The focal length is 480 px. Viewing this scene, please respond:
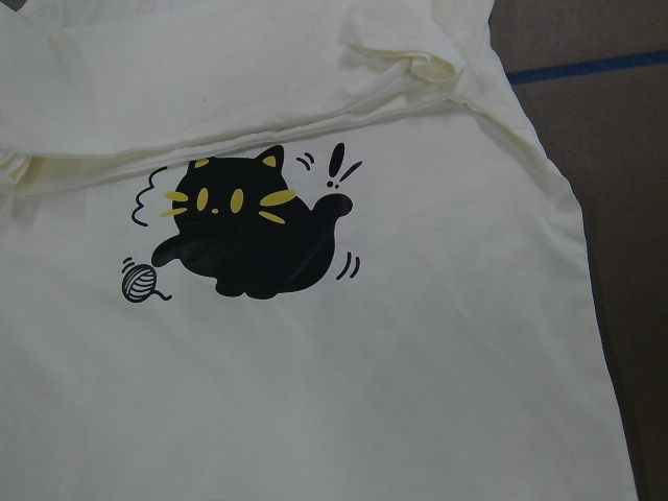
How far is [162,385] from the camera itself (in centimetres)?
35.7

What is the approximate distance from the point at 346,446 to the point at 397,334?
3.16 inches

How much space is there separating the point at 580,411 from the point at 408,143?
21.0cm

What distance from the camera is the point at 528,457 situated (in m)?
0.29

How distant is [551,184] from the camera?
323mm

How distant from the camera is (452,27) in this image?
36.8 cm

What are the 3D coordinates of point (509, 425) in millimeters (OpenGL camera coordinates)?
(108, -109, -298)

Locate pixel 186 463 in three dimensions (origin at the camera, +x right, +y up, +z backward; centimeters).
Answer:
(-10.5, -15.1, -33.9)

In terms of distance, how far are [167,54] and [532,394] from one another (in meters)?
0.40

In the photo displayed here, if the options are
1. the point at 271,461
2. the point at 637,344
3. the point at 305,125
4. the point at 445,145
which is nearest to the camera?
the point at 637,344

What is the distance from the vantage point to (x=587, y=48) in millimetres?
343

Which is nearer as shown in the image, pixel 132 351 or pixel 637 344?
pixel 637 344

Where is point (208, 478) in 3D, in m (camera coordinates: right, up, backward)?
(-0.088, -0.159, -0.333)

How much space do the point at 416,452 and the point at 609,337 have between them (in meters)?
0.14

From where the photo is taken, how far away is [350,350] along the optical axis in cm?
33.1

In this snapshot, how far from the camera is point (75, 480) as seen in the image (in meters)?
0.36

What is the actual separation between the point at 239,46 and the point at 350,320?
25.3 centimetres

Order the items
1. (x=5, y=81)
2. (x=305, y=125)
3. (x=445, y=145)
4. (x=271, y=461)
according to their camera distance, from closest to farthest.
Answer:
(x=271, y=461)
(x=445, y=145)
(x=305, y=125)
(x=5, y=81)

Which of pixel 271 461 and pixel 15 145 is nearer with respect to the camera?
pixel 271 461

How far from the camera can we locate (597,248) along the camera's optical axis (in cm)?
31.1

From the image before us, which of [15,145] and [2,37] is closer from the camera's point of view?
[15,145]

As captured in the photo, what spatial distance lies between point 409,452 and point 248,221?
0.20m

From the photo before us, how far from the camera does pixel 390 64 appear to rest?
36.4 cm
